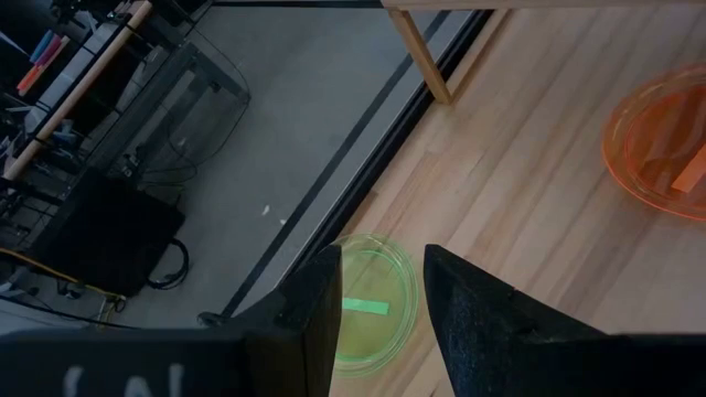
### does the surface at (x=113, y=81) sit closer to the lens than the green plate at (x=370, y=298) does
(Y/N)
N

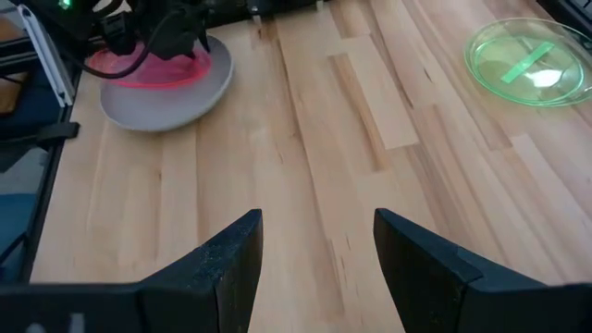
### does the surface at (x=264, y=64) sit closer to the lens than the surface at (x=161, y=55) does
(Y/N)
N

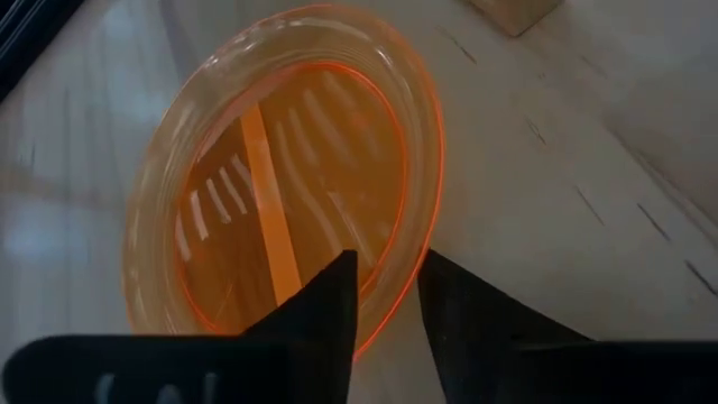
### does the orange plate at (x=285, y=178) sit closer to the lens than the surface at (x=98, y=140) does
(Y/N)
Y

